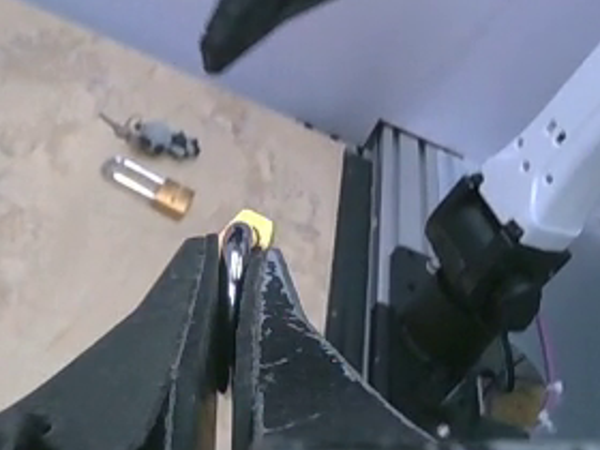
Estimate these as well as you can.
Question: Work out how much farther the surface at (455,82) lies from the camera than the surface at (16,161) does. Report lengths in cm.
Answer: 22.6 cm

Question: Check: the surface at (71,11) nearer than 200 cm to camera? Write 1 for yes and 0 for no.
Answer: 1

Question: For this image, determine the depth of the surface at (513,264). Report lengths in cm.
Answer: 55.4 cm

